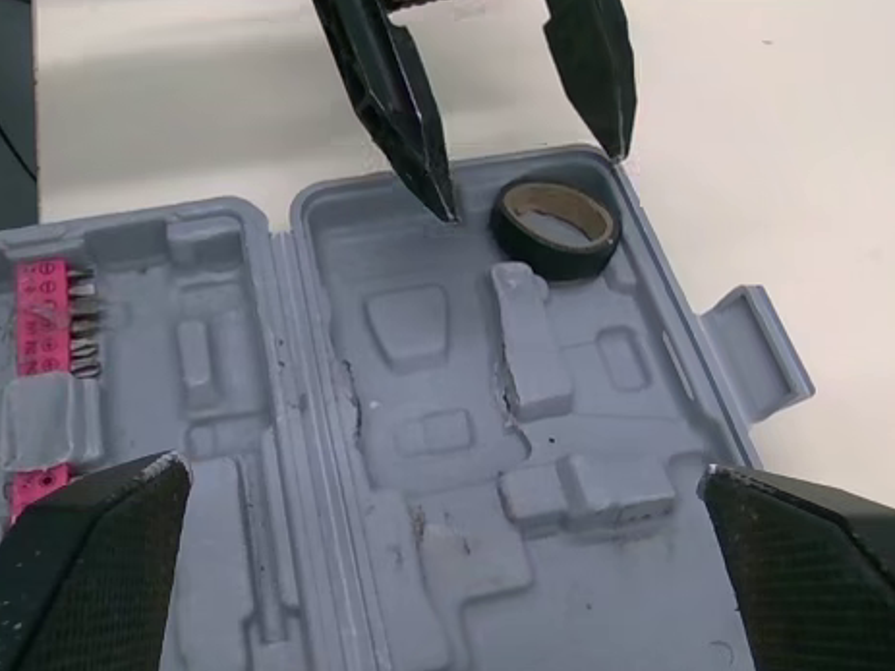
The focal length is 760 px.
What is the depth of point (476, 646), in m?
0.209
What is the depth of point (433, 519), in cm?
22.2
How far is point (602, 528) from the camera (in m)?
0.222
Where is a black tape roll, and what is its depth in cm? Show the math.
Position in the image: (557, 260)
Endpoints: (497, 201), (609, 257)
Apparent size = √((609 − 497)² + (257 − 201)²) = 125 px
True size ≈ 4.3 cm
Depth = focal length × true size / apparent size = 760 × 4.3 / 125 = 26.1 cm
